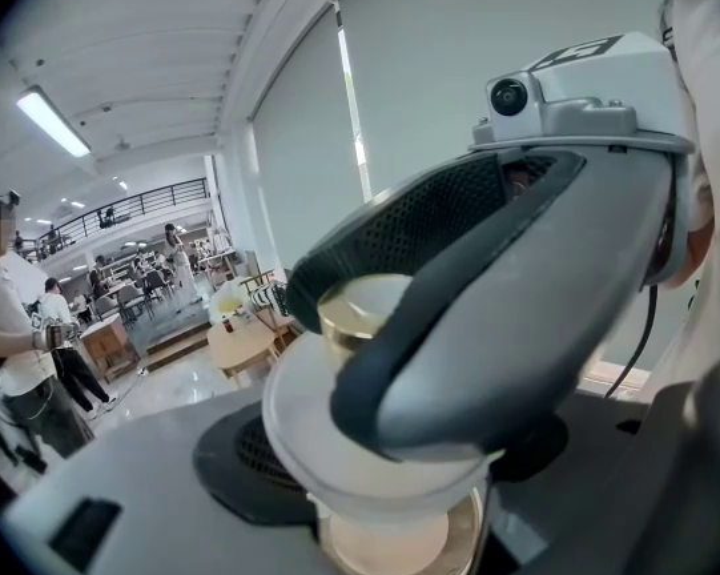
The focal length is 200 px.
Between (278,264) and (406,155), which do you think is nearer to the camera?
(406,155)

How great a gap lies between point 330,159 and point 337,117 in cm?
24.2

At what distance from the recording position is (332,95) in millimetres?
869

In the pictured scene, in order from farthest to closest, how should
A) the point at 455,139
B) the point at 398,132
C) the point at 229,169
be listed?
the point at 229,169
the point at 398,132
the point at 455,139

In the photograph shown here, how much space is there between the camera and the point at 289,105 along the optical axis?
1.20 meters

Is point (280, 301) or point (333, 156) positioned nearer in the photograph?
point (333, 156)

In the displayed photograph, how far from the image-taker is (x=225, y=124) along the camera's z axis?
190.6cm

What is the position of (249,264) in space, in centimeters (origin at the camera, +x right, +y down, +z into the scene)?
(-169.0, -34.2, 289.2)

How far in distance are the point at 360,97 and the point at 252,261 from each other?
253.5 cm

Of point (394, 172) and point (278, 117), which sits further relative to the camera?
point (278, 117)

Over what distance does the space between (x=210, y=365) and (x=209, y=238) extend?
2.59 metres

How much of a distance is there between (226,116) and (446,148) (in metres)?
2.72

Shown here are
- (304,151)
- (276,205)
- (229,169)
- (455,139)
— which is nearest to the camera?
(455,139)

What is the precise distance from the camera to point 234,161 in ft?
6.58

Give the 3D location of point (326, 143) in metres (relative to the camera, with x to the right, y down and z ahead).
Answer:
(-0.219, -0.870, 1.051)

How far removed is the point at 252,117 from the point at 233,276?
7.813ft

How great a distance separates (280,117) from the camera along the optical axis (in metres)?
1.35

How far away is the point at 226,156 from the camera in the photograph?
227.7 centimetres

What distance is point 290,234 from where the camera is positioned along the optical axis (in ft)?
6.13

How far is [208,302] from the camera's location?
3.17 meters

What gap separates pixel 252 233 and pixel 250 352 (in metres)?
1.52

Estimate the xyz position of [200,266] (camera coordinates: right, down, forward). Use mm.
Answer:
(-2925, -346, 3198)

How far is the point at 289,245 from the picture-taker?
1974 mm
